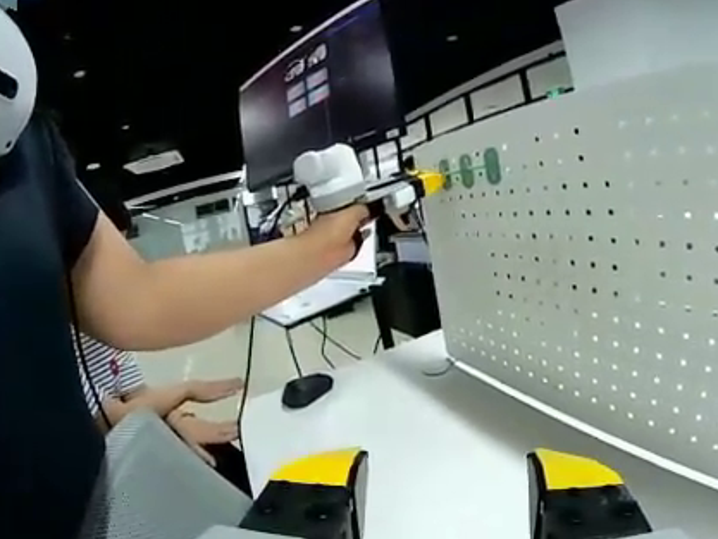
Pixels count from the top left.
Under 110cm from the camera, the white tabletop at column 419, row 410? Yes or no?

Yes

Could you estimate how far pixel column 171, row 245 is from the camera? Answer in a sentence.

Pixel column 171, row 245 sits 519.3cm from the camera.

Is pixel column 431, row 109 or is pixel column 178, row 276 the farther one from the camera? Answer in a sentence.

Looking at pixel column 431, row 109 and pixel column 178, row 276, the one further back is pixel column 431, row 109.

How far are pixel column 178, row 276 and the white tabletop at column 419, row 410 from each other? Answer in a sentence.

As the crow flies, pixel column 178, row 276 to the white tabletop at column 419, row 410 is 36.8cm.

